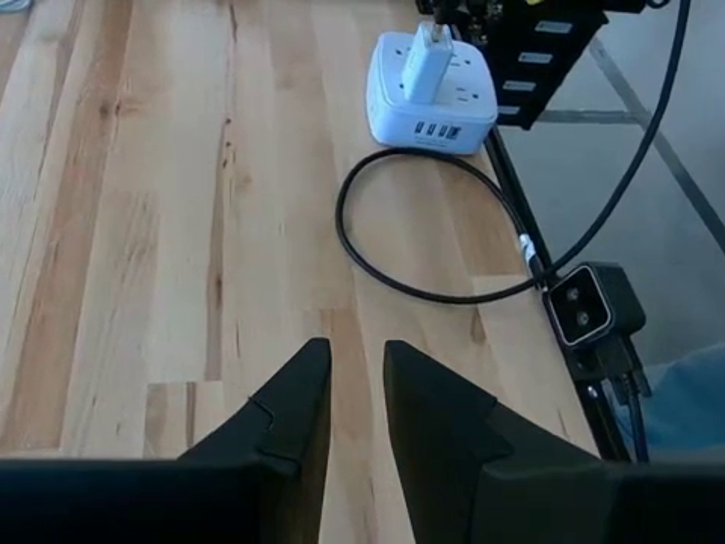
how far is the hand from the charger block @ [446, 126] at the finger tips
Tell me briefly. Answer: It measures 331 mm.
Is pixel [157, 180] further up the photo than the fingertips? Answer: Yes.
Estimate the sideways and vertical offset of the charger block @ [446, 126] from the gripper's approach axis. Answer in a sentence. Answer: Move the gripper 96 mm to the right and 35 mm up.
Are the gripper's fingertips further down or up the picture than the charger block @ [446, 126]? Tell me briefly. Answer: The gripper's fingertips are further down in the picture.
